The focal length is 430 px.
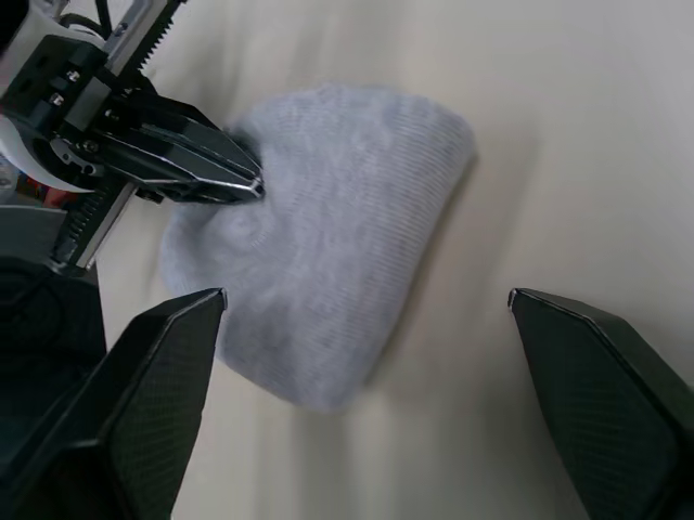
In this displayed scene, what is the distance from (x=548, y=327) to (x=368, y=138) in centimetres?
6.0

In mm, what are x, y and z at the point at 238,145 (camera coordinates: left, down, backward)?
(38, -38, -147)

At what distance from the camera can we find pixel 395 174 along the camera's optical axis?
4.05 inches

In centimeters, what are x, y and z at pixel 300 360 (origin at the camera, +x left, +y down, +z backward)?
(1.2, 2.7, -10.9)

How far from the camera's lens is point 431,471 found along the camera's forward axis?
0.329 ft

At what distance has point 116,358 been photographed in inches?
2.59

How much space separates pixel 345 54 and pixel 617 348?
0.150 meters

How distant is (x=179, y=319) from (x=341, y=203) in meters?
0.051

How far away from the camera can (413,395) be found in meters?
0.107

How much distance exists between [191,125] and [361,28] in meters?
0.078

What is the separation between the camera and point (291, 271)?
0.382 ft

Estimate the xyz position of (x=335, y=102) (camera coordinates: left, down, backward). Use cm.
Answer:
(0.3, -4.4, -12.1)

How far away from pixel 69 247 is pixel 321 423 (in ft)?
0.398

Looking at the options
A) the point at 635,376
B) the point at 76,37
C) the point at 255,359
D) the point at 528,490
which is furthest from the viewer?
the point at 76,37

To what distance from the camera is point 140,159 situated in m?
0.152

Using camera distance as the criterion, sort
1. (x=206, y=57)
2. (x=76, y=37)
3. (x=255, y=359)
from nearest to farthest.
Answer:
(x=255, y=359), (x=76, y=37), (x=206, y=57)

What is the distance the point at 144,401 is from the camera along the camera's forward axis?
0.060m

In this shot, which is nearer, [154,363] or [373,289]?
[154,363]

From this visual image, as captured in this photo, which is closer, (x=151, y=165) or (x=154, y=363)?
(x=154, y=363)

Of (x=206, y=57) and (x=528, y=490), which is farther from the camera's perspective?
(x=206, y=57)

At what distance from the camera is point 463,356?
0.336ft

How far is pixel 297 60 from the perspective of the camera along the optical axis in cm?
19.5

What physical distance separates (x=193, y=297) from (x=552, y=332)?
0.240ft
